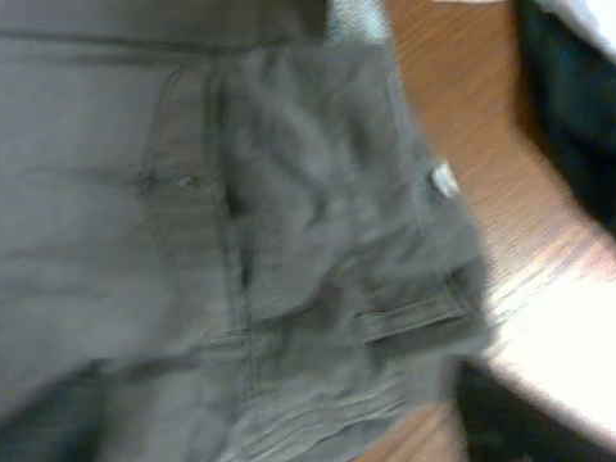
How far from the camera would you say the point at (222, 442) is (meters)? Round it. 0.21 m
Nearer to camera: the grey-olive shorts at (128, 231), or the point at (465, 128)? the grey-olive shorts at (128, 231)
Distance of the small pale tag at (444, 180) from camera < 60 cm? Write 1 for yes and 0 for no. 1
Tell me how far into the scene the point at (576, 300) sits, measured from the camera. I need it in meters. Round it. 0.26 m
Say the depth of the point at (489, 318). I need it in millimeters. 249 mm
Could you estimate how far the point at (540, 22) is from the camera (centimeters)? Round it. 29 cm
